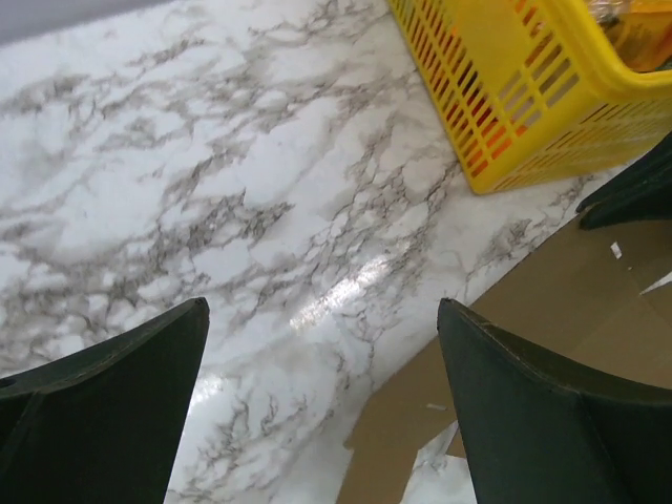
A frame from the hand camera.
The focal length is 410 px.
Operator: How far must the end effector move forward until its tips are level with the cardboard at pixel (578, 298)?
(a) 5.3 centimeters
(b) 23.1 centimeters
(c) 11.1 centimeters
Robot: (a) 5.3 centimeters
Operator: Would the gripper have to move left or right to meet the cardboard at pixel (578, 298)?
(a) left
(b) right
Robot: (b) right
